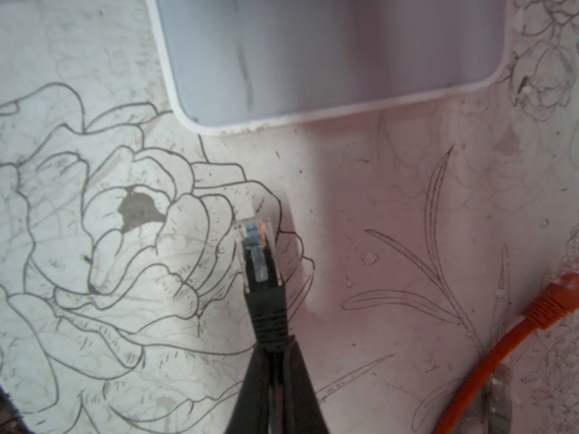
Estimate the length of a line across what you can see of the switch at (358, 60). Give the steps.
True span ≈ 13.1 cm
Opposite edges: (160, 60), (506, 60)
Span in the image = 506 − 160 = 346 px
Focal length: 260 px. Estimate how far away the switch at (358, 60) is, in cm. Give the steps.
Depth = focal length × true span ÷ span in the image = 260 × 13.1 ÷ 346 = 9.8 cm
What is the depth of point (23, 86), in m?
0.081
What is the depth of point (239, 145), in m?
0.094
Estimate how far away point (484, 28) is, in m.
0.099
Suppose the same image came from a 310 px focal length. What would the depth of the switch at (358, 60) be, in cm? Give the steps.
Depth = focal length × true span ÷ span in the image = 310 × 13.1 ÷ 346 = 11.7 cm
